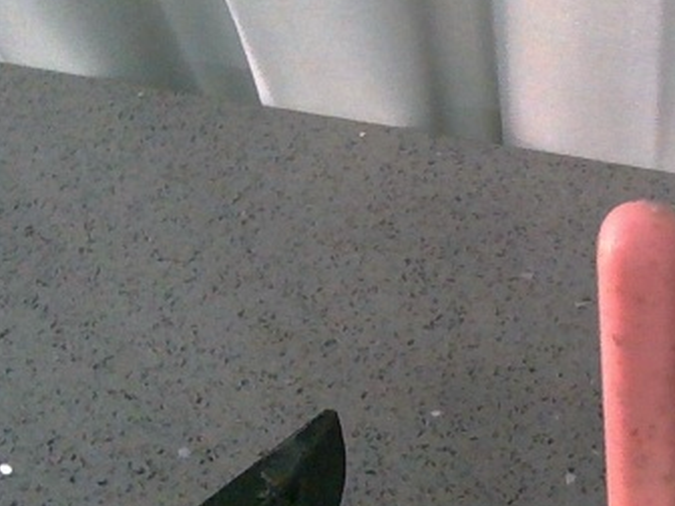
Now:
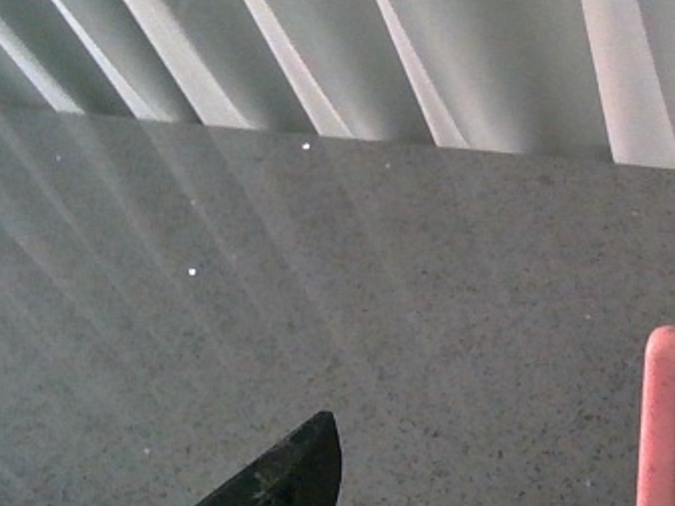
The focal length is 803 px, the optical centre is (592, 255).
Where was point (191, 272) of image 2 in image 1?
out of view
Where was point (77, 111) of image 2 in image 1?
out of view
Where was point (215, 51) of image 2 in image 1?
out of view
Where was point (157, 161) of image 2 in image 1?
out of view
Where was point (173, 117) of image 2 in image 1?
out of view
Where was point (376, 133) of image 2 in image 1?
out of view
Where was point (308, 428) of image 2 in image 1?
on the gripper
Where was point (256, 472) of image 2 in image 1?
on the gripper
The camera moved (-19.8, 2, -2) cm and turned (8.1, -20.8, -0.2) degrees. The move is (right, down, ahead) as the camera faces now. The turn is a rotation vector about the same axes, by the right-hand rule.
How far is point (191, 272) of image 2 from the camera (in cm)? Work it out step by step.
Same point in image 1: out of view, so can't triangulate
Depth ≈ 57.0 cm
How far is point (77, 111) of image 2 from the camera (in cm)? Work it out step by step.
Same point in image 1: out of view, so can't triangulate
Depth ≈ 86.6 cm
